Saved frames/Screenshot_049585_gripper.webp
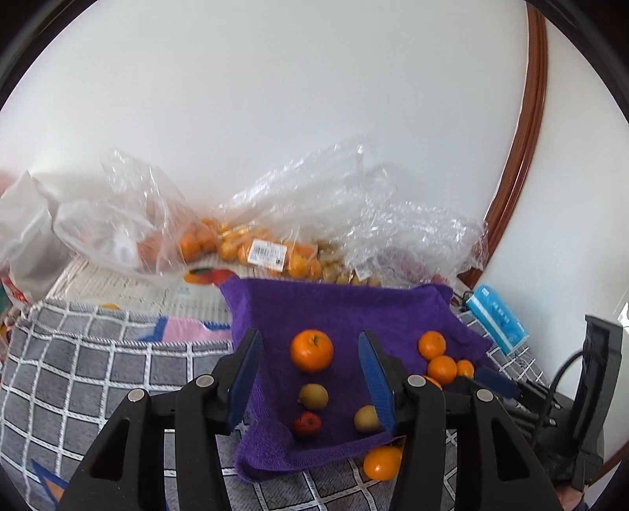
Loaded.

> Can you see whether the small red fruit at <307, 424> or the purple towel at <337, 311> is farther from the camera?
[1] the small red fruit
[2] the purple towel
2
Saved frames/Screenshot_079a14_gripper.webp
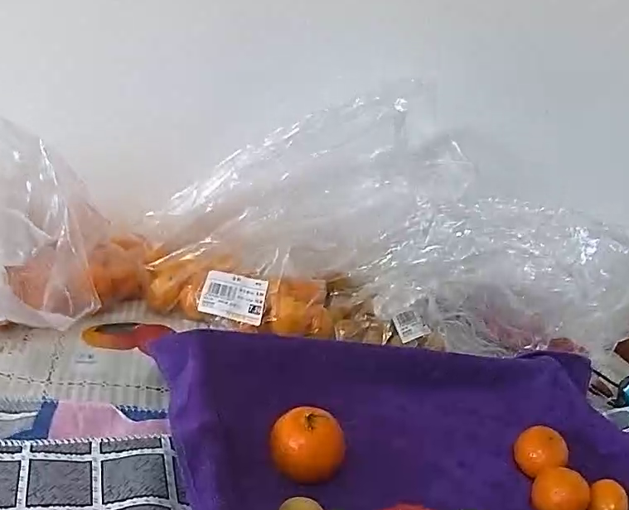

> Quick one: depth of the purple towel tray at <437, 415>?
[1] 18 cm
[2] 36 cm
2
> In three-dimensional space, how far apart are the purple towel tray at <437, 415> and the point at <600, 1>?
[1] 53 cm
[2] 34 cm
1
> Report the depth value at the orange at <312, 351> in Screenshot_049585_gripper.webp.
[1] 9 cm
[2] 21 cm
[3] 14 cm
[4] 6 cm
2
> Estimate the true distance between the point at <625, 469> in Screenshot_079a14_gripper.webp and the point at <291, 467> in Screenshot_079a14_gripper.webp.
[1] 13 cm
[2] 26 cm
2
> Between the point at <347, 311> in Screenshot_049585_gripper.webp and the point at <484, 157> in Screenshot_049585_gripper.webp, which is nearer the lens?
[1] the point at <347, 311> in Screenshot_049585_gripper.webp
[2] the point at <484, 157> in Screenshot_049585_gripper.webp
1
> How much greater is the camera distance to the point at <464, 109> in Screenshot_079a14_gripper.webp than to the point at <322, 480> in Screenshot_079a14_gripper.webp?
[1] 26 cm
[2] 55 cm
1
